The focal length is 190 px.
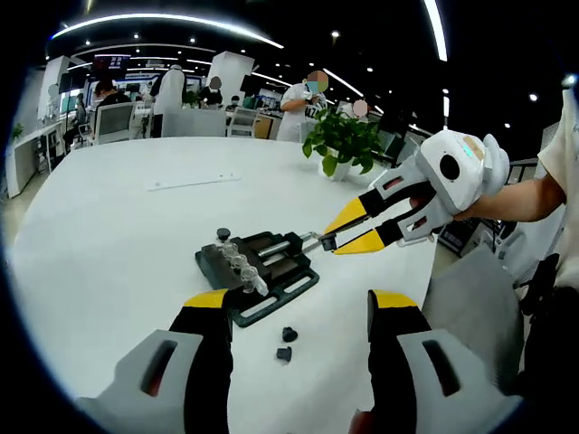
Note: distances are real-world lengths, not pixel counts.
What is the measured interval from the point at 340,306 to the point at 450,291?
9.70 inches

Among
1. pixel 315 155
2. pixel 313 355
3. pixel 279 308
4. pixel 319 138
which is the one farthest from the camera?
pixel 315 155

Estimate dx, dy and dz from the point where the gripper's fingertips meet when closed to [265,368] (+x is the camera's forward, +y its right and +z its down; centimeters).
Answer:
(3.4, -3.6, 11.1)

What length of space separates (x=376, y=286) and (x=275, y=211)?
0.283 metres

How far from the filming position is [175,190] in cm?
41.4

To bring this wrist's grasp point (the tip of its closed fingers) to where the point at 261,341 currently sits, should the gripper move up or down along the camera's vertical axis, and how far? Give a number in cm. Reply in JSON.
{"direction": "down", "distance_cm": 9.4}

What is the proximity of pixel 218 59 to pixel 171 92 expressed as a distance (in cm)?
350.7

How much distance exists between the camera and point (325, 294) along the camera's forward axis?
0.272 m

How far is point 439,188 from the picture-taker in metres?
0.153

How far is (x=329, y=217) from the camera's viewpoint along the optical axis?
0.502m

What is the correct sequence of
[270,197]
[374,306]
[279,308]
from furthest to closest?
[270,197], [279,308], [374,306]

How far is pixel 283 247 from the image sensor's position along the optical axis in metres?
0.285

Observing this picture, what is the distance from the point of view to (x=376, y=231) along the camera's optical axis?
0.564 ft

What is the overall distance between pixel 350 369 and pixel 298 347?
0.239ft

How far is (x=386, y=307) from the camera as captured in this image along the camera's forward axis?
0.083m

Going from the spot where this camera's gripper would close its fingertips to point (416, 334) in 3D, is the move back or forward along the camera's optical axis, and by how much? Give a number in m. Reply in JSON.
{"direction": "back", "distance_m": 0.060}

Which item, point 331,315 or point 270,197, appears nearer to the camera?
point 331,315

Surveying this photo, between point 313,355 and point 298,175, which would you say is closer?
point 313,355

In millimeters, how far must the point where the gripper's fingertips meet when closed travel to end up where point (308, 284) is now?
166

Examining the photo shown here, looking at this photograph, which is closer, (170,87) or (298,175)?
(298,175)

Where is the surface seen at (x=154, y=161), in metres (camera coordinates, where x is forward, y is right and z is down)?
(0.524, -0.503, -0.173)

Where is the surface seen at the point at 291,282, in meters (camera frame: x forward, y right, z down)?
(0.268, -0.006, 0.108)

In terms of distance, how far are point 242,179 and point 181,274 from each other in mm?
399

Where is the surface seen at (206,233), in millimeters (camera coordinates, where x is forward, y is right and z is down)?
(319, -162, 43)

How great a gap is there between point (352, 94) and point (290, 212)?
5757mm

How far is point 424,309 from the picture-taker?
0.283 meters

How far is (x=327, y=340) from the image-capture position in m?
0.199
